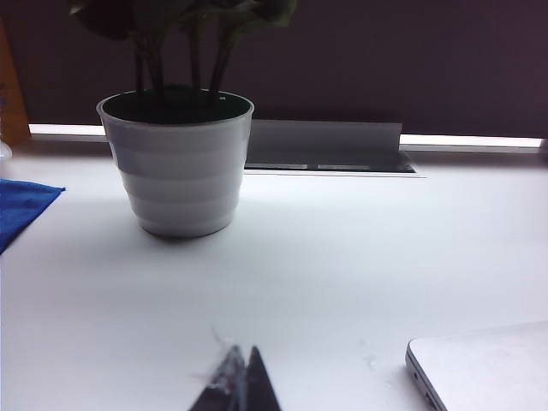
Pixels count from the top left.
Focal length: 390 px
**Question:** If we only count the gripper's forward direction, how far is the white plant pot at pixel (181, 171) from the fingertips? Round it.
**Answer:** The white plant pot at pixel (181, 171): 11in.

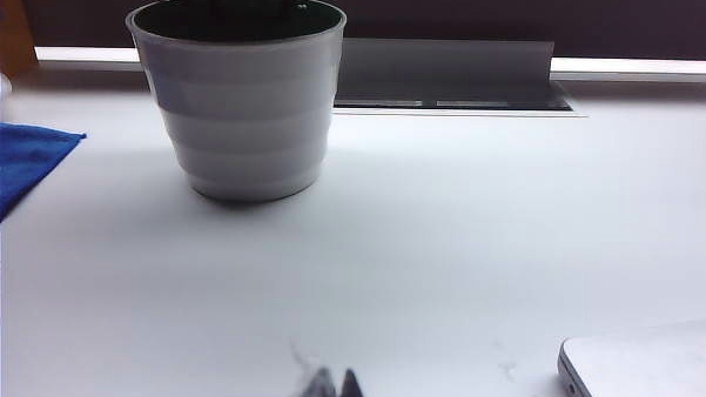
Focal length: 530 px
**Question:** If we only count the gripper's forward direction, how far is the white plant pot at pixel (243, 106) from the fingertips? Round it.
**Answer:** The white plant pot at pixel (243, 106): 11in.

